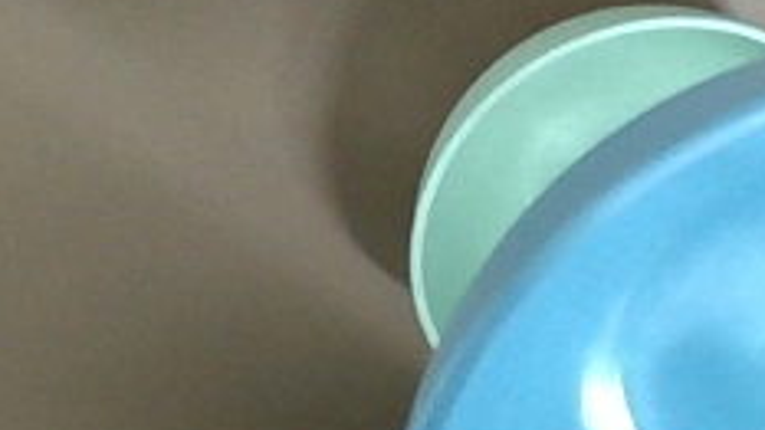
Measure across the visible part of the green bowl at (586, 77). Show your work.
Actual span ≈ 9.6 cm
Edges: (411, 246), (697, 10)
Span in the image = √((697 - 411)² + (246 - 10)²) = 371 px
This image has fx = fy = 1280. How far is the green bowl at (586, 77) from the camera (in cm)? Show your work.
Distance = focal length · actual span / span in the image = 1280 · 9.6 / 371 = 33.1 cm
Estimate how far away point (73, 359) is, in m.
0.39
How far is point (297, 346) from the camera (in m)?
0.40
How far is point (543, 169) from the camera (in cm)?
34.3
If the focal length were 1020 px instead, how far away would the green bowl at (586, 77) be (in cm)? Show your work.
Distance = focal length · actual span / span in the image = 1020 · 9.6 / 371 = 26.4 cm
